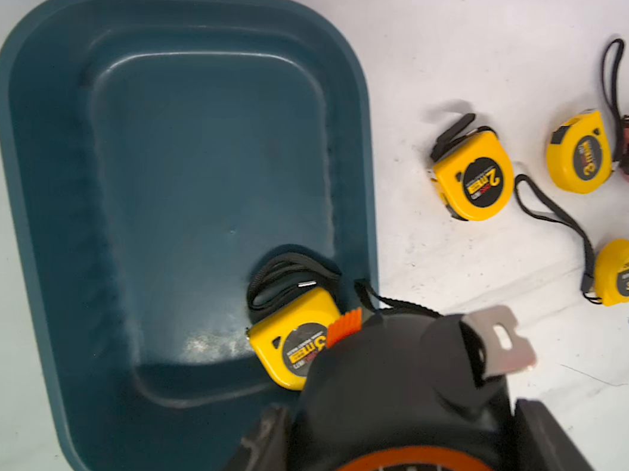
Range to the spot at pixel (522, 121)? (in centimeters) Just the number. 30.0
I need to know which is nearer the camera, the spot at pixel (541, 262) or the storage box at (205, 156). storage box at (205, 156)
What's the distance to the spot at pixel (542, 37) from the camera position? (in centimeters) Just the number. 28.6
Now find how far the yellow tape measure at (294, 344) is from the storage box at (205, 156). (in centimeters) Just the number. 12.7
